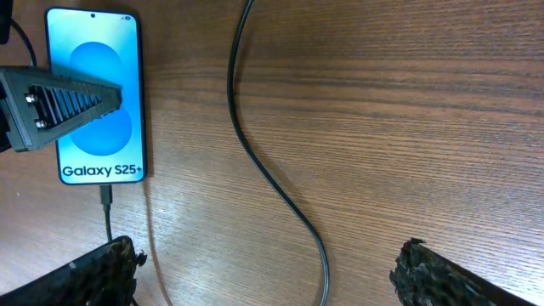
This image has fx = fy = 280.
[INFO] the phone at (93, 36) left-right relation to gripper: left
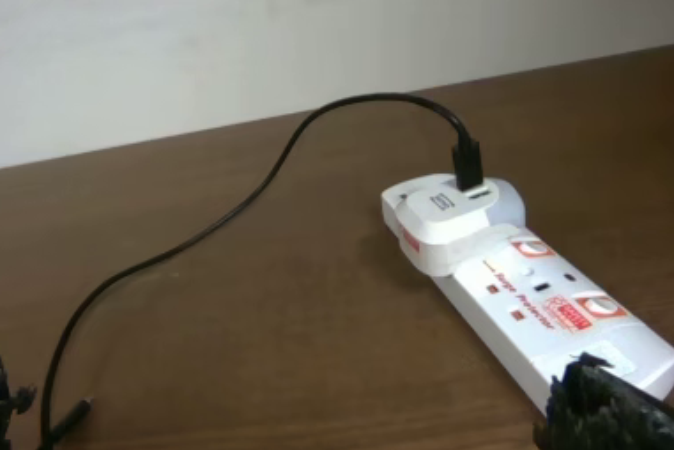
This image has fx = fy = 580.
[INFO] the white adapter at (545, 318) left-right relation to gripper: right
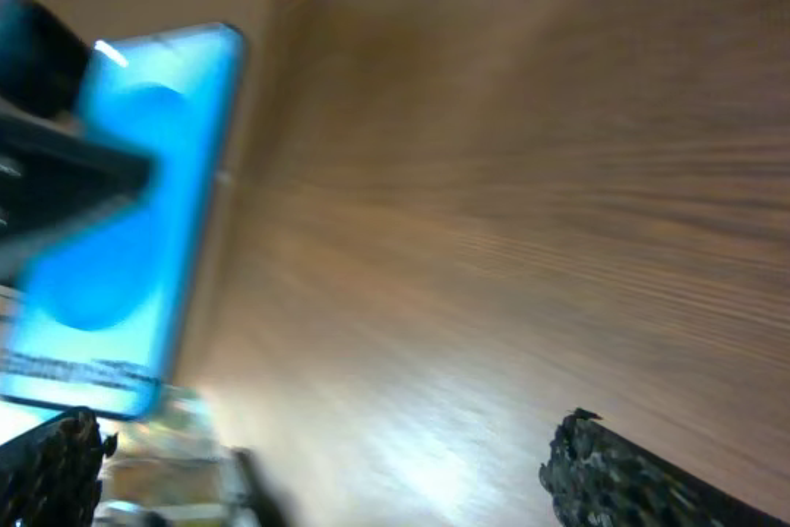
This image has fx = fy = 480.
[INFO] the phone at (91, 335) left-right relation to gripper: left
